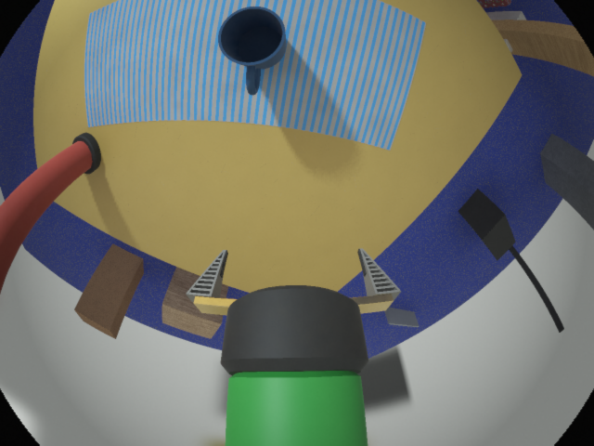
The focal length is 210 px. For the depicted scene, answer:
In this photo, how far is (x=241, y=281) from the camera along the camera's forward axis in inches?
20.85

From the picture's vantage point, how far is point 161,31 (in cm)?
17.6

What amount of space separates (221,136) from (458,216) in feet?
7.170

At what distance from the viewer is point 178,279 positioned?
1702 millimetres

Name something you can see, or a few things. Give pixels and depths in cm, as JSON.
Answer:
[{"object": "mug", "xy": [253, 41], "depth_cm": 21.1}]

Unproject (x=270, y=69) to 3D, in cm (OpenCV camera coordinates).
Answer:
(-3.7, -21.7, 24.2)

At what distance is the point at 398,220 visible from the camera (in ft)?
1.387

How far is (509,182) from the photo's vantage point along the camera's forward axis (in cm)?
139.7

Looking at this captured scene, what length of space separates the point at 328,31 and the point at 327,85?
0.085 metres

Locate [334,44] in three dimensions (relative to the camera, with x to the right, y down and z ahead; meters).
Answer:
(0.053, -0.251, 0.219)

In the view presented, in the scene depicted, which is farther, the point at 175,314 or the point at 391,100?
the point at 175,314

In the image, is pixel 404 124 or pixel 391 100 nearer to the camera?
pixel 391 100

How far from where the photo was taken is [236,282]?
0.532 metres

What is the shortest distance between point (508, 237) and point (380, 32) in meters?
2.253

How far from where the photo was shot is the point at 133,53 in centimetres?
18.6

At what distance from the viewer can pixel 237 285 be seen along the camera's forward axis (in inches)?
21.37

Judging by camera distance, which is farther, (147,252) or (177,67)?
(147,252)

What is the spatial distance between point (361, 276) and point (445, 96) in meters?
2.046
